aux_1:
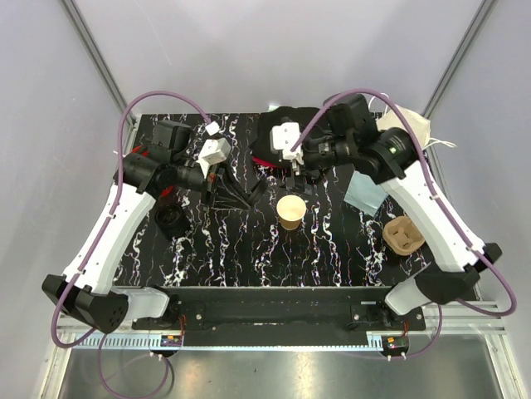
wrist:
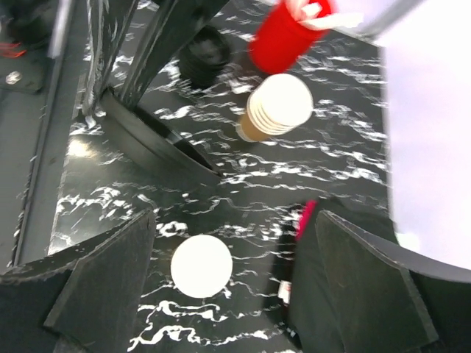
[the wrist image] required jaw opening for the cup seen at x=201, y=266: 9cm
